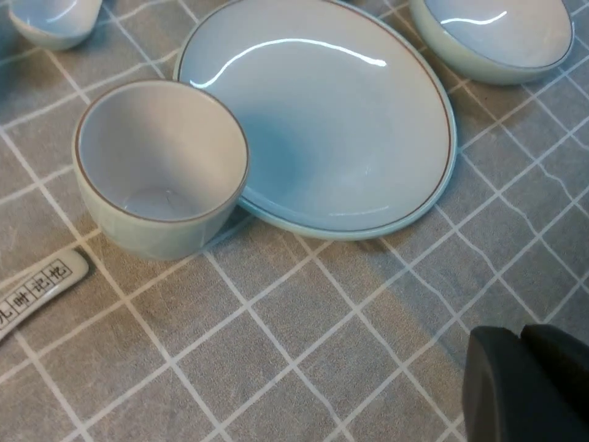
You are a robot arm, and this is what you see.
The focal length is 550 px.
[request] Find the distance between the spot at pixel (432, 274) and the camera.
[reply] 33.7 centimetres
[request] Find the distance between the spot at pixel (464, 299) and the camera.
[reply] 33.5 centimetres
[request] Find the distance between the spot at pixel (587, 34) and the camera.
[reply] 48.5 centimetres
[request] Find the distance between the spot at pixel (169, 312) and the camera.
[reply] 28.5 centimetres
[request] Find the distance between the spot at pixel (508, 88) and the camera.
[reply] 42.8 centimetres
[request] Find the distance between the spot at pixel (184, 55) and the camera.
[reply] 33.8 centimetres
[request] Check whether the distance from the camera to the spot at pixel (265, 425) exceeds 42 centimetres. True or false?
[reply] false
